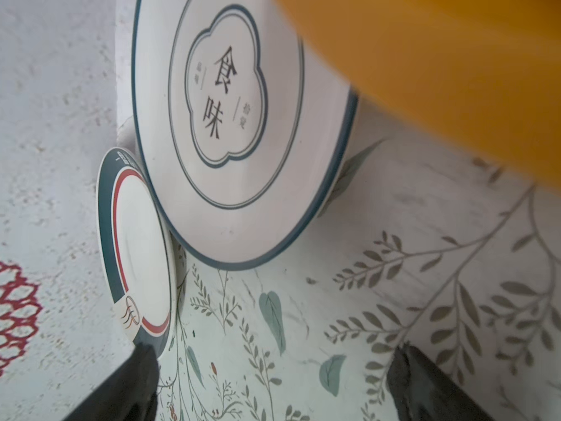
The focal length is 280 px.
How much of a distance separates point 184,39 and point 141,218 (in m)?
0.151

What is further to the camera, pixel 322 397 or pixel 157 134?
pixel 157 134

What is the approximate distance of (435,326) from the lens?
96 millimetres

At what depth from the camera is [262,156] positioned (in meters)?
0.136

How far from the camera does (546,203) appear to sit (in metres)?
0.072

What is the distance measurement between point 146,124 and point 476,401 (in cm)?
22.5

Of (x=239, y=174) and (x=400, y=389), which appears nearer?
(x=400, y=389)

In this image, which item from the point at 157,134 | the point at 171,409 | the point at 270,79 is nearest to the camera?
the point at 270,79

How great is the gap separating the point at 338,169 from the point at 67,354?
41.6 centimetres

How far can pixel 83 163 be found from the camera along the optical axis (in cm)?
28.4

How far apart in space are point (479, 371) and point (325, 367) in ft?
0.212

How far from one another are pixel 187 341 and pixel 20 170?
21.0 cm

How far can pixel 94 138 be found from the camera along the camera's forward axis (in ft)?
0.929

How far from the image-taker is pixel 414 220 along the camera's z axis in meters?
0.096

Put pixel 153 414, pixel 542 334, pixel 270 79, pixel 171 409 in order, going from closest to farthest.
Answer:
pixel 542 334 → pixel 153 414 → pixel 270 79 → pixel 171 409

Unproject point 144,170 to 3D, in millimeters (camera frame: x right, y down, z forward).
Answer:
(-98, -27, 201)

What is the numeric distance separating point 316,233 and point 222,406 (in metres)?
0.158

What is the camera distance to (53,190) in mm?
275

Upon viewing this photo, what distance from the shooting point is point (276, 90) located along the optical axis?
0.406 feet

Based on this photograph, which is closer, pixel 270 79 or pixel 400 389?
pixel 400 389

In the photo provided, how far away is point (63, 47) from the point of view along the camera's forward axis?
241 mm

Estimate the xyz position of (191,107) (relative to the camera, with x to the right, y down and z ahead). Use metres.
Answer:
(-0.056, -0.061, 0.175)

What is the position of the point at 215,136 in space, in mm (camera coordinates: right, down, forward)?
(-38, -41, 161)
